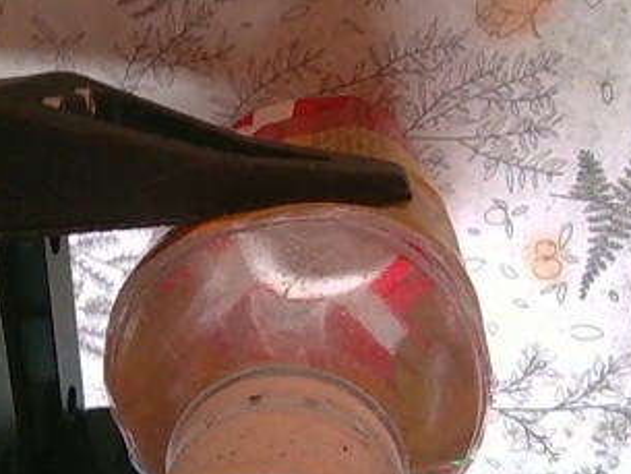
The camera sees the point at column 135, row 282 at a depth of 5in.
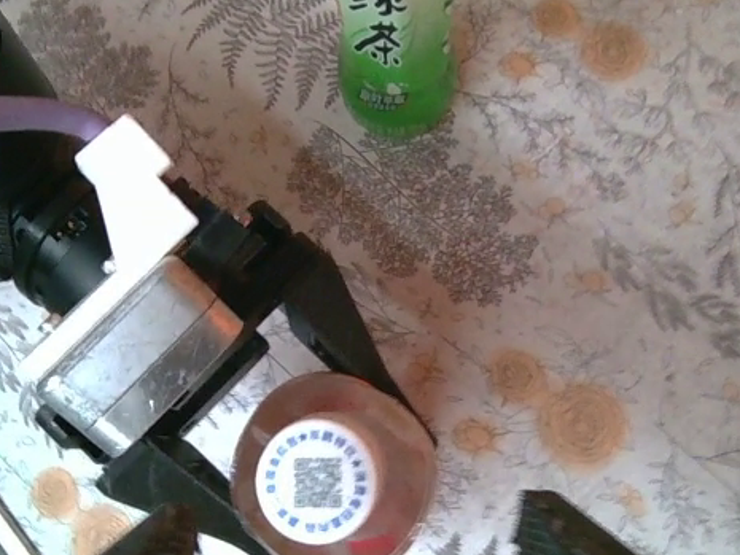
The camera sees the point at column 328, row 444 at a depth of 6in.
